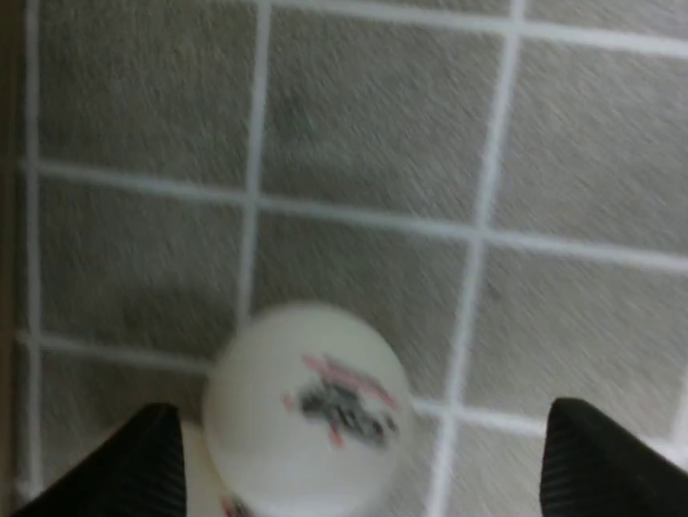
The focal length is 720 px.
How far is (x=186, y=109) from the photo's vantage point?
153 mm

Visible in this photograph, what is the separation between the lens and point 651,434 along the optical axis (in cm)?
15.8

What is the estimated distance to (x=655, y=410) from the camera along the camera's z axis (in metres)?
0.157

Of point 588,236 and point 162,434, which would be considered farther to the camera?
point 588,236

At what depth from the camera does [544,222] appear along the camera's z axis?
150 millimetres

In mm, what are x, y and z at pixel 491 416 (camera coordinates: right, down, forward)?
(33, 35, 162)

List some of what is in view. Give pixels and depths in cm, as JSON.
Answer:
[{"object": "ball", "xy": [312, 414], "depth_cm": 12.8}]

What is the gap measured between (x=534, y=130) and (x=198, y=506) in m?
0.099

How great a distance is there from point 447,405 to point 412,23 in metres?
0.082

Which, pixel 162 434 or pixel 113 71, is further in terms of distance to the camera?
pixel 113 71

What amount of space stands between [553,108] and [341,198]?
0.046 m

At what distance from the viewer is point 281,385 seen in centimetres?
12.9

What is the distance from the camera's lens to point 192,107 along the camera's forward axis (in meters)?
0.153

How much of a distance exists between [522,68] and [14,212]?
11.4 cm

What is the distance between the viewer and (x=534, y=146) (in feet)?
0.482

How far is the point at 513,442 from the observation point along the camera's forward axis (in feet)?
0.533

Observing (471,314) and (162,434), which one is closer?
(162,434)

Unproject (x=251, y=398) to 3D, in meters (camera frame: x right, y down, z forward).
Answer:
(-0.017, 0.025, 0.131)
